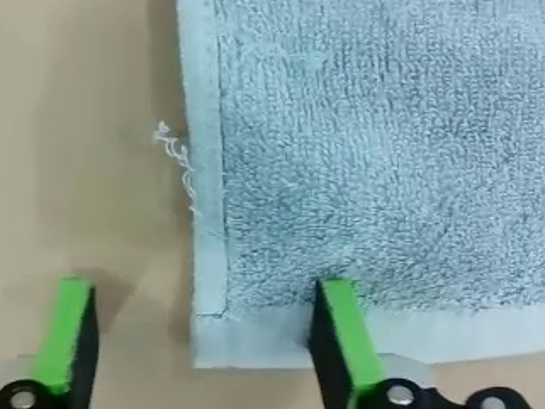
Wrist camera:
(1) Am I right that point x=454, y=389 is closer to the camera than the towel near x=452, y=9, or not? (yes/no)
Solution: no
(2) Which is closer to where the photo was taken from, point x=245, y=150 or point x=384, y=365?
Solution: point x=384, y=365
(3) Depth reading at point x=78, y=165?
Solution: approximately 5.5 in
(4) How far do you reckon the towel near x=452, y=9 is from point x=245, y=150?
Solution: approximately 2.3 in
